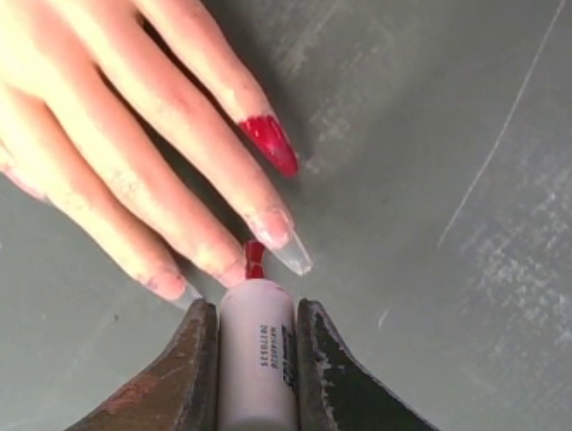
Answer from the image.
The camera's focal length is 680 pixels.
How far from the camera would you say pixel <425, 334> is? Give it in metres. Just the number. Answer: 0.210
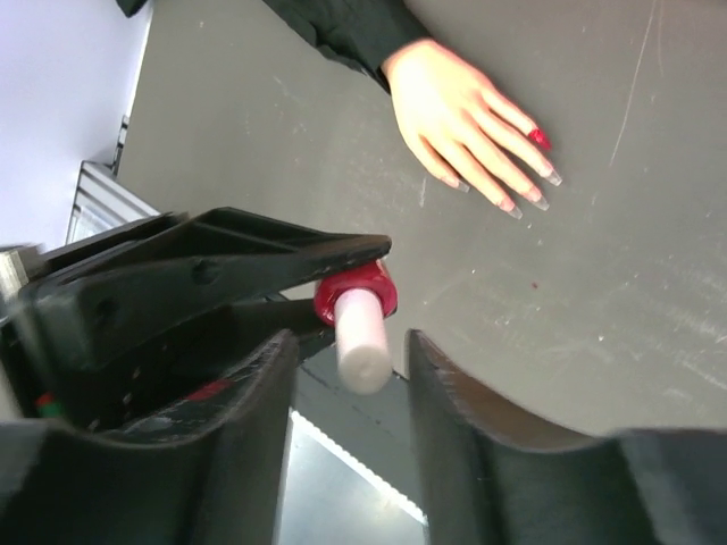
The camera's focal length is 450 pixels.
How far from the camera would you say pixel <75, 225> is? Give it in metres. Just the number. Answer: 0.693
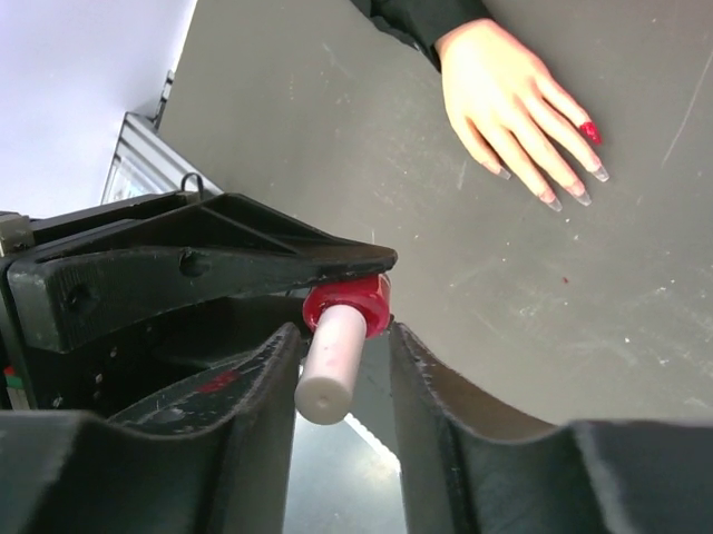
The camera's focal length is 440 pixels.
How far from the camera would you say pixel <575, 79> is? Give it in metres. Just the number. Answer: 0.361
